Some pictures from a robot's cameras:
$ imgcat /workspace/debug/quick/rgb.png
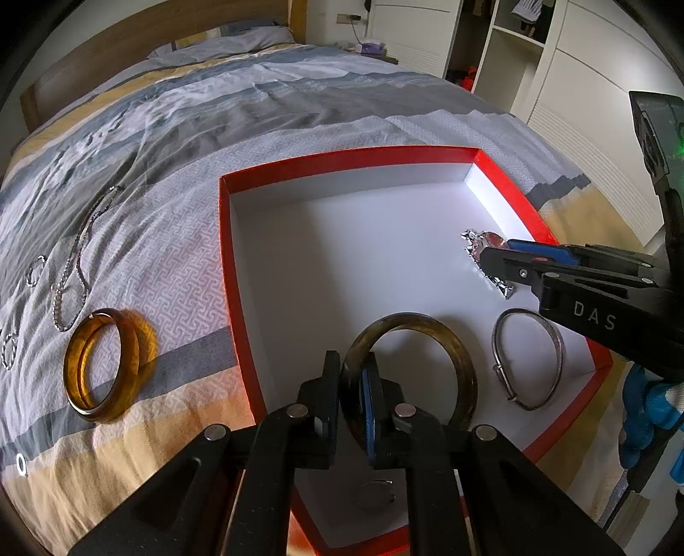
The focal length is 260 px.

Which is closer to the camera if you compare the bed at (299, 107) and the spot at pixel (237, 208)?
spot at pixel (237, 208)
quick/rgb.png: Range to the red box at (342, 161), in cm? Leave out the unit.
16.0
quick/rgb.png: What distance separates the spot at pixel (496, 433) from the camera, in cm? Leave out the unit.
6.1
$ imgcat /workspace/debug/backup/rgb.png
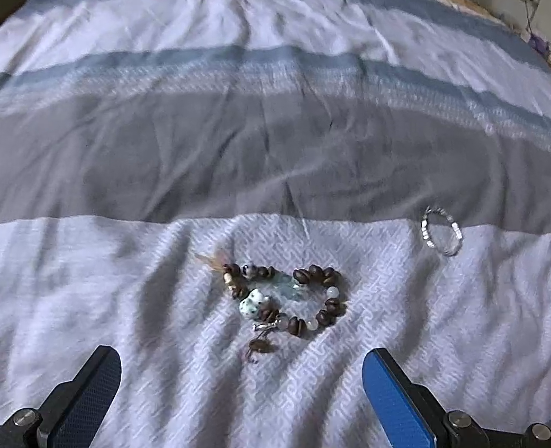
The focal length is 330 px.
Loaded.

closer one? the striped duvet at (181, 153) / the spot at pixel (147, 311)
spot at pixel (147, 311)
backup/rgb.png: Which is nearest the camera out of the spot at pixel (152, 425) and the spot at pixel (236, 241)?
spot at pixel (152, 425)
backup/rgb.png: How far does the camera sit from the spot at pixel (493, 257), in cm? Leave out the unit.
23.5
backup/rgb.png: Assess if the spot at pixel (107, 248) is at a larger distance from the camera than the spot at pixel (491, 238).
nope
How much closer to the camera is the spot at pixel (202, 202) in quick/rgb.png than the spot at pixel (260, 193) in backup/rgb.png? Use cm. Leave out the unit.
5.8
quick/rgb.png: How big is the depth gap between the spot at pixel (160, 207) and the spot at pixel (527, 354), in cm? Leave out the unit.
3.7
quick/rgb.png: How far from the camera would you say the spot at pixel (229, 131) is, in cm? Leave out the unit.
24.0
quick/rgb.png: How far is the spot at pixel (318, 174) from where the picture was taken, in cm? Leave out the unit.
16.3
